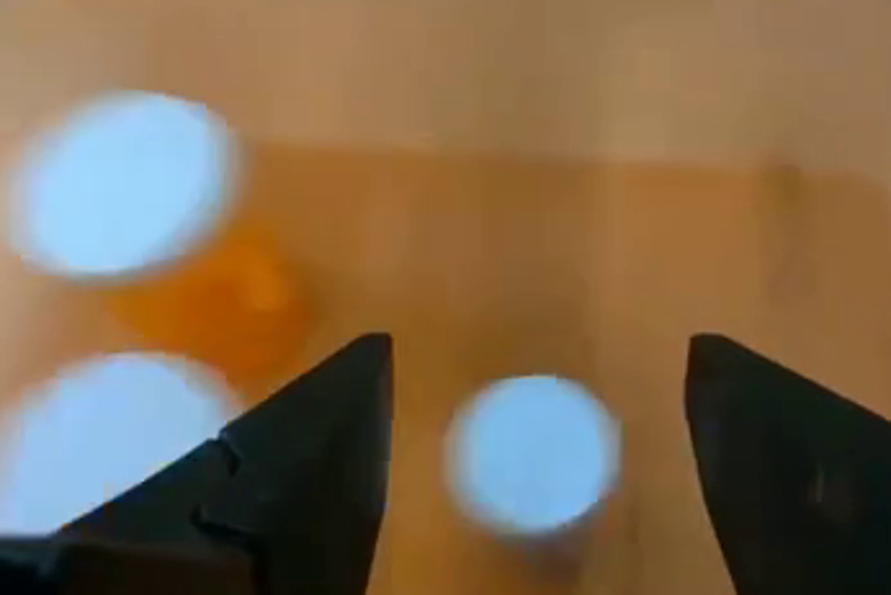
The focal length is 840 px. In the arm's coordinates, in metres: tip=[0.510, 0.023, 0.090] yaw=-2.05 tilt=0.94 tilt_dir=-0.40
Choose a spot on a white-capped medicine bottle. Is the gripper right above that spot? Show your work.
White-capped medicine bottle: pixel (534, 454)
Where the gripper would land: (566, 460)
Gap right in the image ~ -0.006 m
Gap up in the image ~ 0.000 m
Image right, in the arm's axes = (cos(yaw), sin(yaw)) = (cos(-2.05), sin(-2.05)) = (-0.461, -0.887)
Image up, in the arm's axes = (-sin(yaw), cos(yaw)) = (0.887, -0.461)
Move = gap right * image right + gap up * image up = -0.006 * (-0.461, -0.887) + 0.000 * (0.887, -0.461) = (0.003, 0.005) m
Target = tip + move = (0.510, 0.023) + (0.003, 0.005) = (0.513, 0.028) m
Distance to move = sqrt(0.003**2 + 0.005**2) = 0.006 m
Lined up (within 0.02 m)? 0.006 < 0.02, so yes
